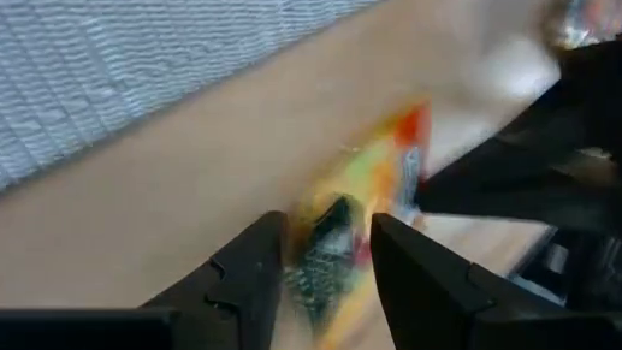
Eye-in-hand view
1. Give the depth of the packet located at x=349, y=227 relative to the camera. No need to be exact. Spell it out.
thirteen centimetres
